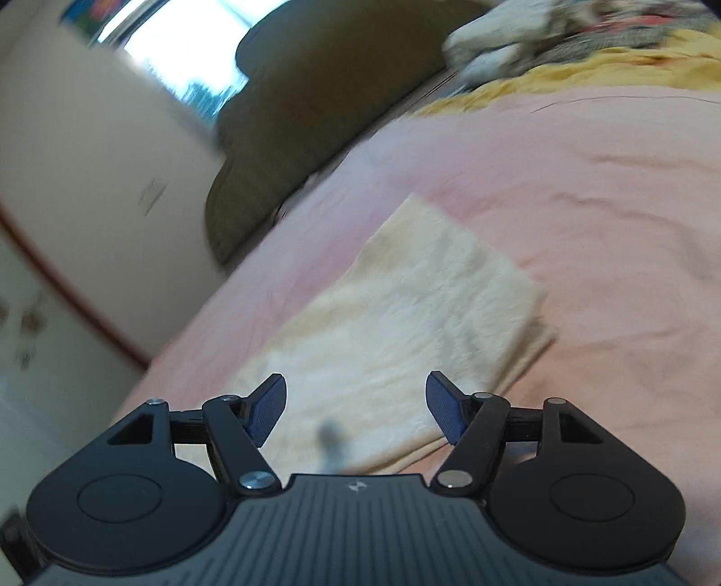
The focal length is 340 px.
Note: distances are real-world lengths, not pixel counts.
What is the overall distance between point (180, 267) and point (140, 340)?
0.516 metres

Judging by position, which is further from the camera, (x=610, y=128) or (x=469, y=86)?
(x=469, y=86)

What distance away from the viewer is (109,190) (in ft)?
4.109

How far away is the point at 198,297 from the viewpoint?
1574mm

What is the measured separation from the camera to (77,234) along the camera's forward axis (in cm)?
127.4

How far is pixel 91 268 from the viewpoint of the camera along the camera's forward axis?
136.1 centimetres

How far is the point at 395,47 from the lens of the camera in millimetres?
1215

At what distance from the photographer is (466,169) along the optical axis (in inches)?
11.78

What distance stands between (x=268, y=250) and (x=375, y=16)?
130.6 cm

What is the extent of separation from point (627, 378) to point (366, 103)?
1.534 m

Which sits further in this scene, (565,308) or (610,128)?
(610,128)

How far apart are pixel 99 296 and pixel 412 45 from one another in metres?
2.022

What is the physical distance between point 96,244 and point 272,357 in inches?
65.66

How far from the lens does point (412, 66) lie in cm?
127.0

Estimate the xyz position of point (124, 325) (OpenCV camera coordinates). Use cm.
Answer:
(-129.3, 12.5, 152.7)

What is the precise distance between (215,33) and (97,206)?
1.016 meters

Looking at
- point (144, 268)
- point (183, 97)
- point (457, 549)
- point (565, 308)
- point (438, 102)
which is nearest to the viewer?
point (457, 549)

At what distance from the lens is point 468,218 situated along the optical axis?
0.779 feet

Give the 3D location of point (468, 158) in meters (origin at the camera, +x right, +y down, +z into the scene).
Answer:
(0.112, -0.149, 0.314)

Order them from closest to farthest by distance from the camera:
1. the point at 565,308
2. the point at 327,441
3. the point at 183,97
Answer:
the point at 565,308
the point at 327,441
the point at 183,97

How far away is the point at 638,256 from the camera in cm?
11.4

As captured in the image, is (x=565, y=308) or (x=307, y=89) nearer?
(x=565, y=308)

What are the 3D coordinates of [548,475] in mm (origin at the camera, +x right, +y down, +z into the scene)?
(37, 34, 52)
